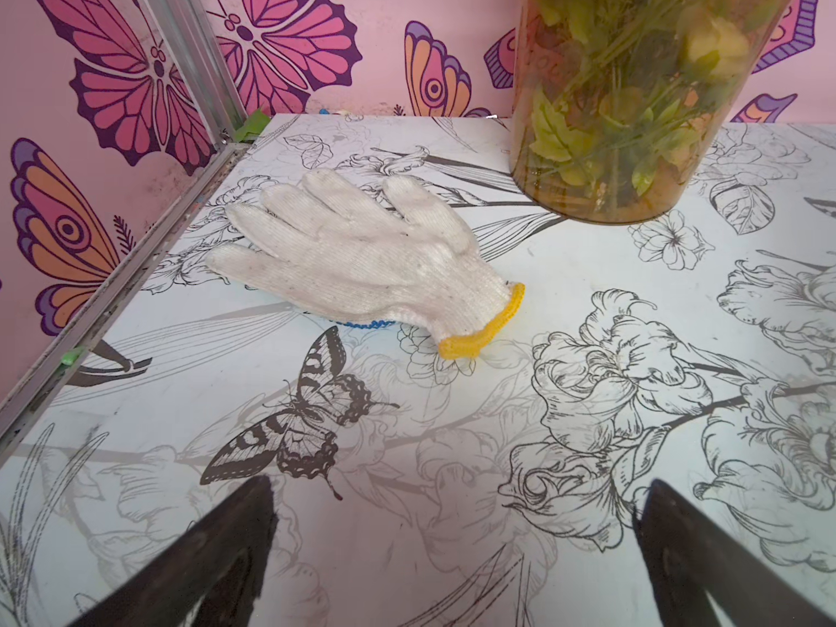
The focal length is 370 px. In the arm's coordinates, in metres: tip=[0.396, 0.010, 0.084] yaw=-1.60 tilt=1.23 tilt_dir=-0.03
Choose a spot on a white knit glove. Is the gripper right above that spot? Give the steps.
White knit glove: at (358, 263)
Spot straight below the gripper: (461, 560)
Error right in the image: about -0.065 m
Error up in the image: about 0.150 m
Image right, in the arm's axes = (cos(yaw), sin(yaw)) = (cos(-1.60), sin(-1.60)) = (-0.029, -1.000)
Image up, in the arm's axes = (-sin(yaw), cos(yaw)) = (1.000, -0.029)
Move = error right * image right + error up * image up = -0.065 * (-0.029, -1.000) + 0.150 * (1.000, -0.029) = (0.152, 0.061) m
New position = tip + move = (0.396, 0.010) + (0.152, 0.061) = (0.548, 0.071) m
Length of the move = sqrt(0.152^2 + 0.061^2) = 0.164 m
Lined up (within 0.02 m)? 0.164 >= 0.02, so no
